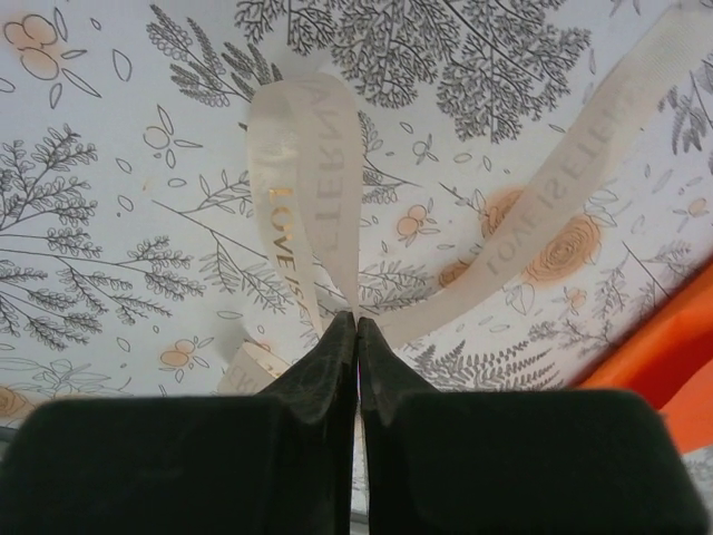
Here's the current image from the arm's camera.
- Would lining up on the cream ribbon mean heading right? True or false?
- false
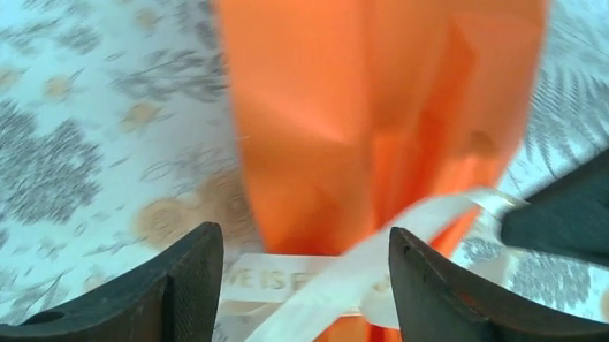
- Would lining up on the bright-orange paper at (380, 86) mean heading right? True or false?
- true
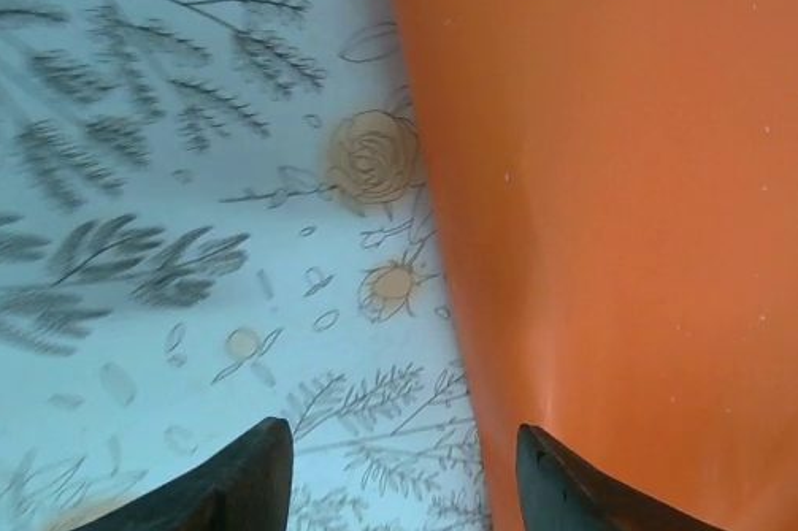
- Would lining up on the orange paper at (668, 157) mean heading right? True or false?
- true
